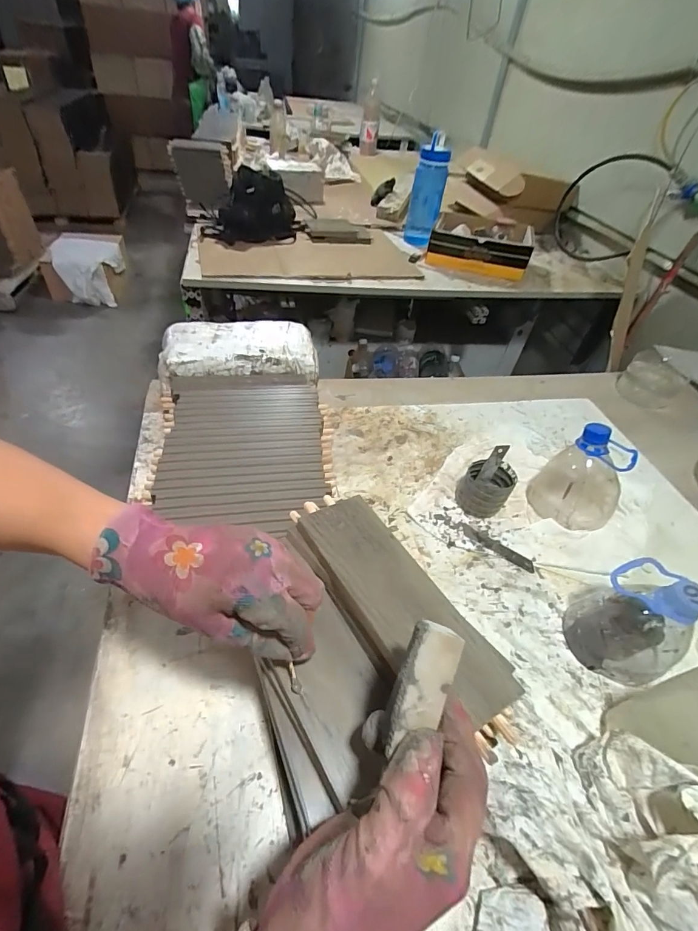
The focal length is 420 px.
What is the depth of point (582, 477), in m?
0.512
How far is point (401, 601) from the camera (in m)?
0.318
